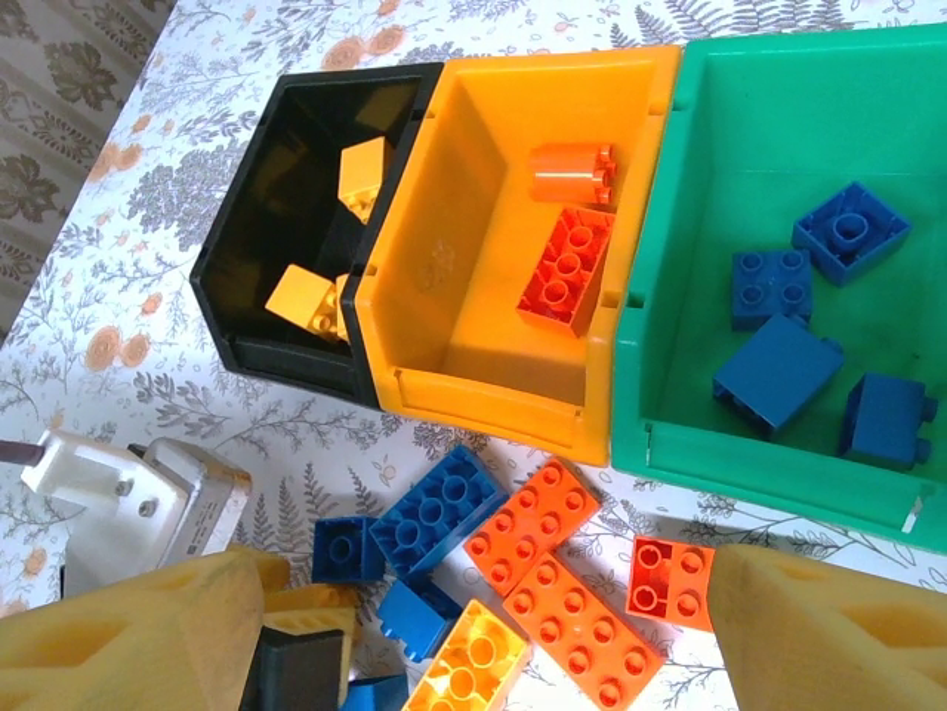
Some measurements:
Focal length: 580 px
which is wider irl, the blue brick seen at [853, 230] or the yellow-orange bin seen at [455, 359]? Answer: The yellow-orange bin
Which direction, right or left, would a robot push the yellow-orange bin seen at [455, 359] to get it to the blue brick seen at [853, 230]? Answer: Right
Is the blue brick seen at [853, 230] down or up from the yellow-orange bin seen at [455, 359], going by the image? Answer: Up
